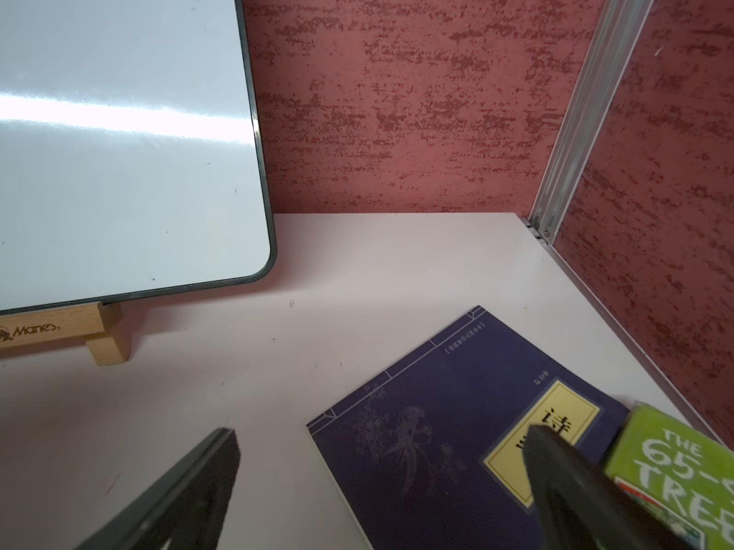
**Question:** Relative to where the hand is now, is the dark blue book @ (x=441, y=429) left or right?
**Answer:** My answer: right.

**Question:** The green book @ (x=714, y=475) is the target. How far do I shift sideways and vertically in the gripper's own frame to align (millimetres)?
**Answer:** It's 190 millimetres right and 87 millimetres down.

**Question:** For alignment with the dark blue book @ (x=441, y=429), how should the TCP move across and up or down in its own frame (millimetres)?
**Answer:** Shift 42 millimetres right and 95 millimetres down.

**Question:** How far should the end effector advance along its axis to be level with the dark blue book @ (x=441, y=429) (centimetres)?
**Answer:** Approximately 8.0 centimetres.

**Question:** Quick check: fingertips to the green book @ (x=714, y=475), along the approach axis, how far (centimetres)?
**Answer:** 4.7 centimetres along the approach axis.

